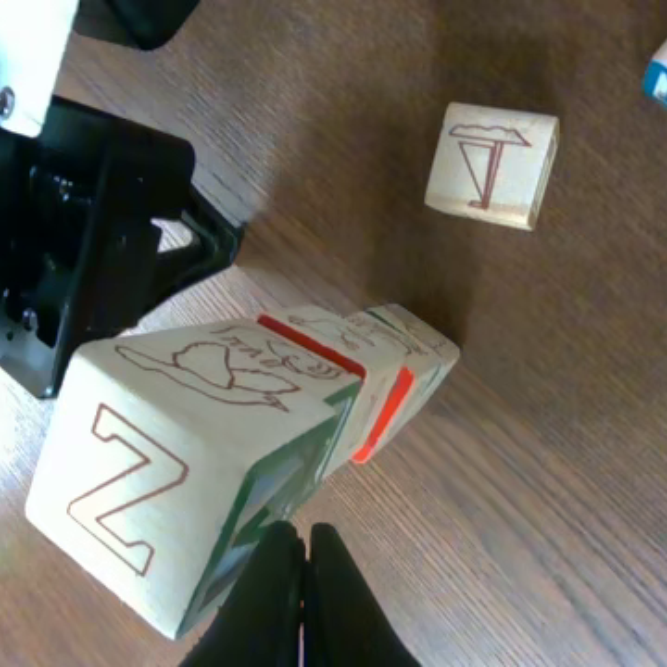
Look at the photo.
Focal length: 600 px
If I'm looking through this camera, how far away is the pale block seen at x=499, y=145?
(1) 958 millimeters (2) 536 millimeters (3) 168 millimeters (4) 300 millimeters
3
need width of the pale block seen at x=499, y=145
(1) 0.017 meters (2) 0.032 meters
2
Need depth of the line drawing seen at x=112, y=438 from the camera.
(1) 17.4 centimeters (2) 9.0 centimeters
2
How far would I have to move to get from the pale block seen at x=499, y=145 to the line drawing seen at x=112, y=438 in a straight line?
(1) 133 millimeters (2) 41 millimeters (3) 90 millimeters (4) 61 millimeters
1
